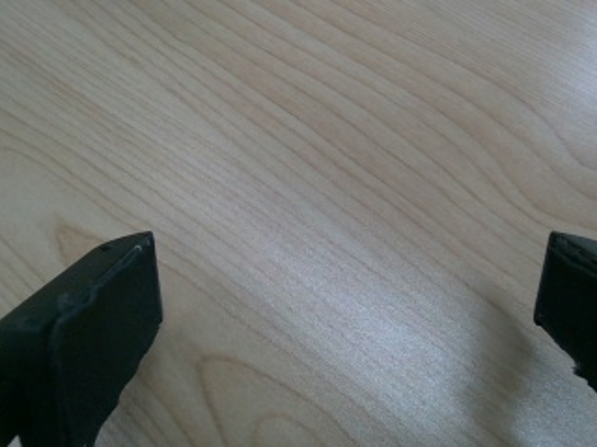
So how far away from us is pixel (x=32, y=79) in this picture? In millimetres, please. about 146 millimetres
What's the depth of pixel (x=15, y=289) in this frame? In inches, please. about 4.3 inches
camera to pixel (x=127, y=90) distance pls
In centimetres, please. about 14.3 centimetres
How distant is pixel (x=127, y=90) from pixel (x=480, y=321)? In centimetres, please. about 13.5 centimetres
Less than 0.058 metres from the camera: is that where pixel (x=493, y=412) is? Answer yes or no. no
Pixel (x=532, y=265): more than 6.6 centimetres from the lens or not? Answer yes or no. yes
